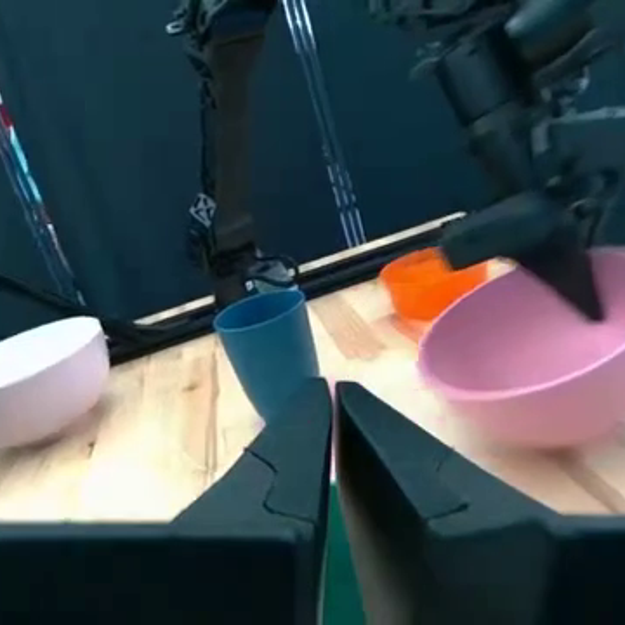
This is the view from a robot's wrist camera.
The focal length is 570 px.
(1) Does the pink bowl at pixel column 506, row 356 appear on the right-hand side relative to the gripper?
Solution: yes
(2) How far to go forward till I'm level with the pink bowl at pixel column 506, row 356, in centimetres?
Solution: about 28 centimetres
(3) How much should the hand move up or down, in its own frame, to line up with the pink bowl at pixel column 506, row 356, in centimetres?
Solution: down by 12 centimetres
